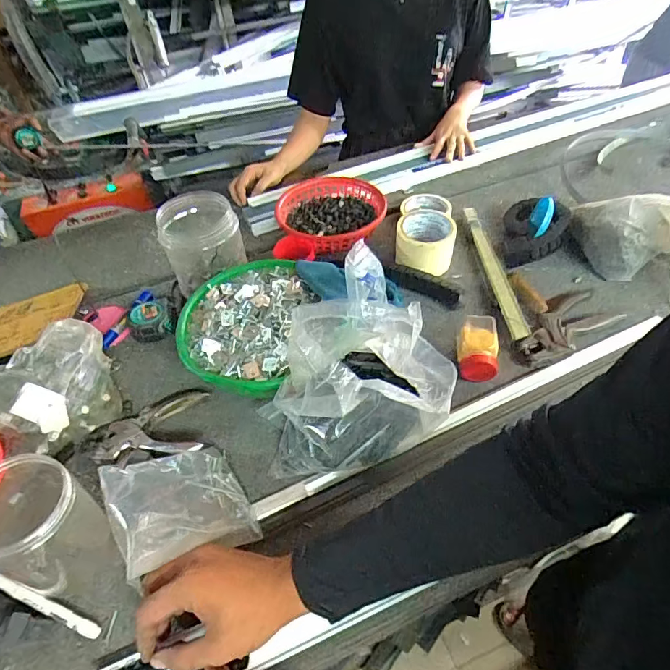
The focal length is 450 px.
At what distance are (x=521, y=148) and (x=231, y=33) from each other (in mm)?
1576

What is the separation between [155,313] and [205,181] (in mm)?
1352

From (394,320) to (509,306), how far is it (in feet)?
1.08

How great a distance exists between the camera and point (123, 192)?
181.9cm

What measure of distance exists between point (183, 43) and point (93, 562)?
239.2cm

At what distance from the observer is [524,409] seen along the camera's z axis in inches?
23.58

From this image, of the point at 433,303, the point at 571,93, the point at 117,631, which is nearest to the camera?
the point at 117,631

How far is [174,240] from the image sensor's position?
0.67 metres

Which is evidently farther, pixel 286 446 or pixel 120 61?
pixel 120 61

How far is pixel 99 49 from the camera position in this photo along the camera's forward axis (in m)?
2.14

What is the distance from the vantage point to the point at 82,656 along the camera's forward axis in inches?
17.61

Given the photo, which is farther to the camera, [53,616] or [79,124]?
[79,124]

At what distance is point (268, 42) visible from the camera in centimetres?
204.1

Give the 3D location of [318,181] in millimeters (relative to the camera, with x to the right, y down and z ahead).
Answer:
(-33, -308, 910)

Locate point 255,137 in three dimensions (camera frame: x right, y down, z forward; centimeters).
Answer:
(-30.7, -76.3, 175.9)

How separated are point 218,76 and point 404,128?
1.28 meters

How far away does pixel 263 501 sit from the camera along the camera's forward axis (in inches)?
21.02

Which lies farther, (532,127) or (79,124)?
(79,124)

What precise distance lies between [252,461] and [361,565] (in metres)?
0.22

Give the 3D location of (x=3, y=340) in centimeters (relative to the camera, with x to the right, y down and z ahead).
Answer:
(-46.5, 0.8, 63.7)

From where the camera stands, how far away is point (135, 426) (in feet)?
1.96

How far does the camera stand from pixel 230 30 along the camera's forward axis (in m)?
1.99

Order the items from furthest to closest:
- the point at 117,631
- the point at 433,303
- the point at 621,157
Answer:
the point at 621,157
the point at 433,303
the point at 117,631
